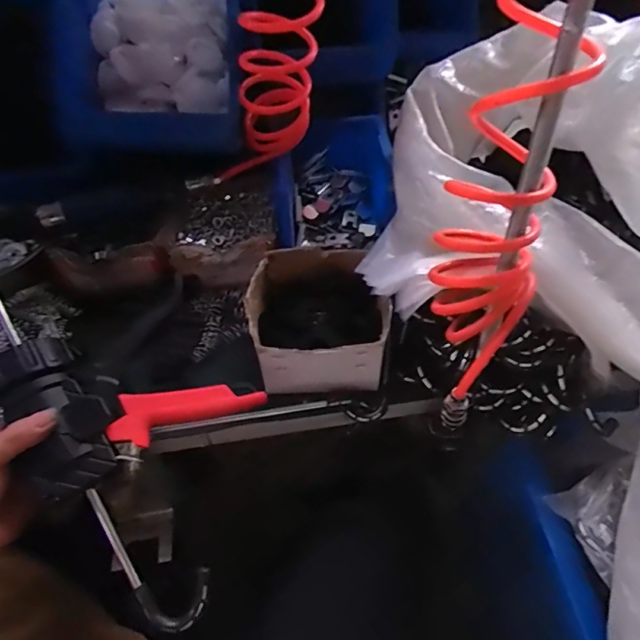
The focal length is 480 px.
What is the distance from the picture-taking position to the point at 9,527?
380 mm

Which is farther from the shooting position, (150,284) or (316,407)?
(150,284)

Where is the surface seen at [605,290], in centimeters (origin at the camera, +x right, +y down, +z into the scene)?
(26.5, -2.7, 44.2)

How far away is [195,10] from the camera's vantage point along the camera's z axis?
649mm

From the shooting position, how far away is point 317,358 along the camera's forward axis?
45.1cm

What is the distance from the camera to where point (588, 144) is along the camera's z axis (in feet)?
1.547

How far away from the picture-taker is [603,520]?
1.359 ft

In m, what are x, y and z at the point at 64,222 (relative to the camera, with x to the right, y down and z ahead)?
(-0.311, -0.119, 0.580)

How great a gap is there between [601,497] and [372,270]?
0.967ft

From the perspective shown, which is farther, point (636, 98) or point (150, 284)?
point (150, 284)

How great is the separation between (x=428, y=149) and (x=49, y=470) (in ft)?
1.423

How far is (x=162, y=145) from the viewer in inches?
21.81

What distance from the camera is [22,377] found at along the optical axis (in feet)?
1.218

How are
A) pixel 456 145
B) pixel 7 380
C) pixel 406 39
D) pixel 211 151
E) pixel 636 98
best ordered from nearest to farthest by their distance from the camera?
pixel 7 380 → pixel 636 98 → pixel 456 145 → pixel 211 151 → pixel 406 39

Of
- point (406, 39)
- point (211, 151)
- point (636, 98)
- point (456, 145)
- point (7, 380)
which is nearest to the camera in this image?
point (7, 380)

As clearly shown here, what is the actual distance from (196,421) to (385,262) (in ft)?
0.808

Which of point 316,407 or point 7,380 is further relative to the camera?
point 316,407

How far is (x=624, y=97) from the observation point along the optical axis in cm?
42.7

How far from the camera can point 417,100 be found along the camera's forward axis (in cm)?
53.0

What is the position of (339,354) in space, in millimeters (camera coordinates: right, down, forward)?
(18, 33, 450)

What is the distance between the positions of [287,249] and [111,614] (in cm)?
44.7

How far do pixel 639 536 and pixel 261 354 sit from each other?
0.334 meters

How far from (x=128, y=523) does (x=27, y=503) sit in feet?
0.571
